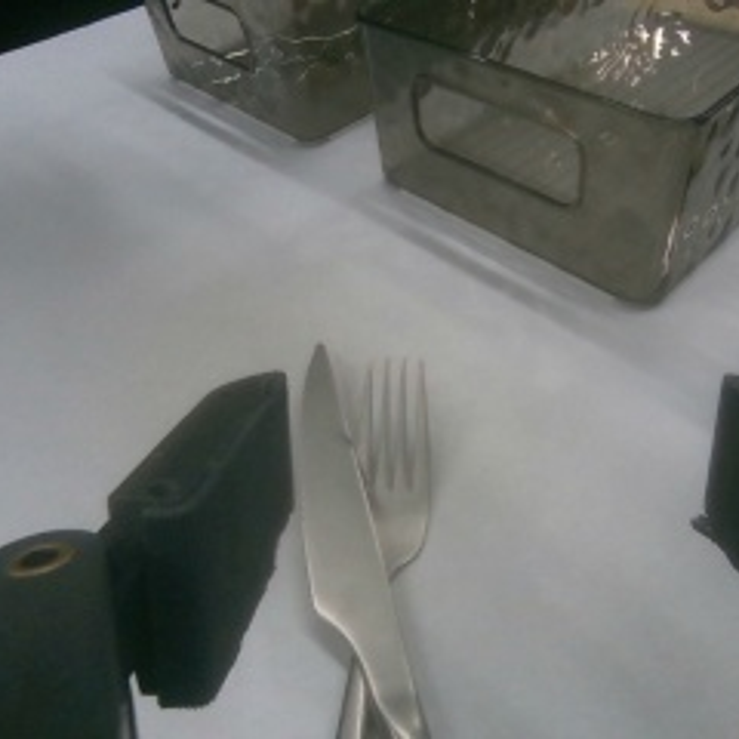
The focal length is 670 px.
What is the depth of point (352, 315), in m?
0.263
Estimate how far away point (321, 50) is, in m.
0.325
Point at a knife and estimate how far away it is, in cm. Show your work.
Position in the image: (343, 549)
Endpoints: (308, 557), (377, 540)
Apparent span = sqrt((377 - 308)^2 + (557 - 540)^2) = 71 px
Actual span: about 2.0 cm
Depth = focal length * actual span / apparent span = 670 * 2.0 / 71 = 18.9 cm
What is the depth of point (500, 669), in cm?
16.9
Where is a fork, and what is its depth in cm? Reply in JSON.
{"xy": [392, 438], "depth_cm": 22.0}
